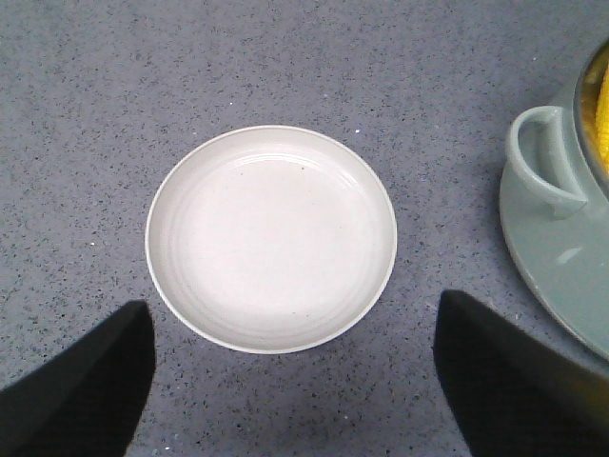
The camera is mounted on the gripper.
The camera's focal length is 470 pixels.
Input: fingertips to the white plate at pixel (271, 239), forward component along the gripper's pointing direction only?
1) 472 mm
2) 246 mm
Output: 2) 246 mm
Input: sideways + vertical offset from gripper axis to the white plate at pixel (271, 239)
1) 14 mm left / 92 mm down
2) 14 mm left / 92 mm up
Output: 1) 14 mm left / 92 mm down
